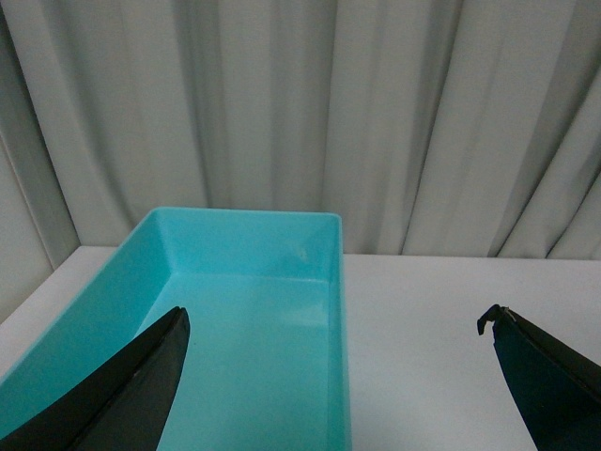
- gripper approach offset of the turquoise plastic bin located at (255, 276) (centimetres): 33.4
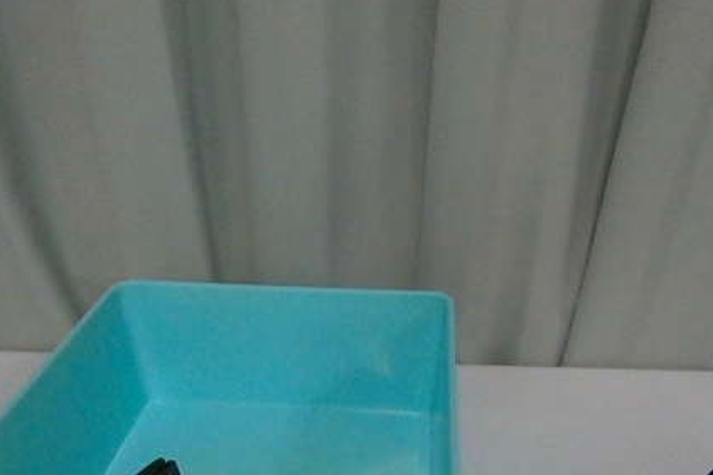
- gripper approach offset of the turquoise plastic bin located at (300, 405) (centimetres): 33.4
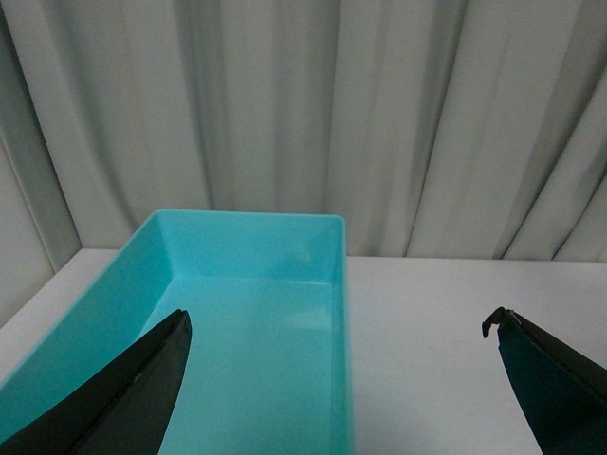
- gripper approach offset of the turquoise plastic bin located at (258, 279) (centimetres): 33.5
